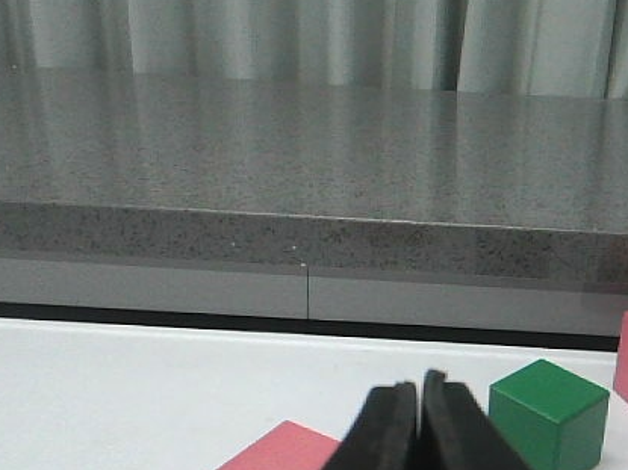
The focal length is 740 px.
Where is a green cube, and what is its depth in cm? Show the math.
Position in the image: (548, 411)
Endpoints: (517, 372), (598, 461)
Size in pixels = √((598 − 517)² + (461 − 372)²) = 120 px
Physical size ≈ 6.9 cm
Depth = focal length × physical size / size in pixels = 740 × 6.9 / 120 = 42.5 cm
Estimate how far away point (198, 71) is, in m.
1.169
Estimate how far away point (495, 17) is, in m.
1.113
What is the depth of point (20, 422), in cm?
45.2
